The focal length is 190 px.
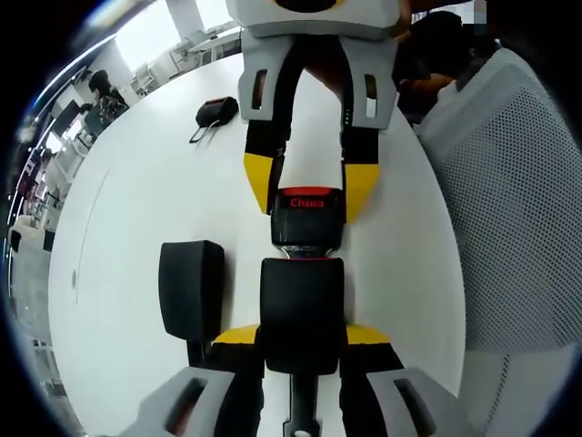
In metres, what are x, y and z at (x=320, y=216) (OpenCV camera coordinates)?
(0.013, -0.010, 0.123)

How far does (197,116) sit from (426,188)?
0.950 feet

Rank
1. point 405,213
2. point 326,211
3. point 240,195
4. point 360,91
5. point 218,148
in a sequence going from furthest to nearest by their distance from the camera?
1. point 218,148
2. point 240,195
3. point 405,213
4. point 326,211
5. point 360,91

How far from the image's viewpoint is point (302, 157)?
0.173 metres

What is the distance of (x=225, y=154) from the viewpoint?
0.188 m

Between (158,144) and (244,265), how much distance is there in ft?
0.850

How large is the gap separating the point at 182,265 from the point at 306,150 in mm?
148

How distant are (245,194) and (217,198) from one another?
0.029 m

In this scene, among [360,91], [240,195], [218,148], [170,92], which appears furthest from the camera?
[170,92]

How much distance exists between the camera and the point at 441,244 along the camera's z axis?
131 mm

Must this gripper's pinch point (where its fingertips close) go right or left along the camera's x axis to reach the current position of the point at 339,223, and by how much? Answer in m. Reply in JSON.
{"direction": "right", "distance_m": 0.022}

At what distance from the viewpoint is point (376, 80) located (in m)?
0.076

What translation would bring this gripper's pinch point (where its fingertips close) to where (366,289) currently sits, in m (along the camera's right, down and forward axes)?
(0.044, -0.017, 0.012)

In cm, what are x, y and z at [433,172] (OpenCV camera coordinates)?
(13.6, -6.0, 15.6)

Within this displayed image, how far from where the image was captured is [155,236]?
0.161m

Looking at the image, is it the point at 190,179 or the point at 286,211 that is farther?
the point at 190,179

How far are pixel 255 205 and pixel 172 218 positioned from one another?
0.306 ft

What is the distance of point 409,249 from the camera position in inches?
5.25

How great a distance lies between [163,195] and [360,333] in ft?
0.758

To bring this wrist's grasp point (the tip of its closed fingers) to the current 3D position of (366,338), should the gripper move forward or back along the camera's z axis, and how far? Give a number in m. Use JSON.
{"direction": "back", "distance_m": 0.036}

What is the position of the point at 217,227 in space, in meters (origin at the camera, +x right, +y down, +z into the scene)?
(-0.071, -0.004, 0.156)

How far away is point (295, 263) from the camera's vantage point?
0.107 metres

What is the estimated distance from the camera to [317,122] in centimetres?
19.1

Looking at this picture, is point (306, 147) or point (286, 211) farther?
point (306, 147)

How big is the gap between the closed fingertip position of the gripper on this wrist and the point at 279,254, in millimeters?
53

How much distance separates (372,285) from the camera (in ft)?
0.419
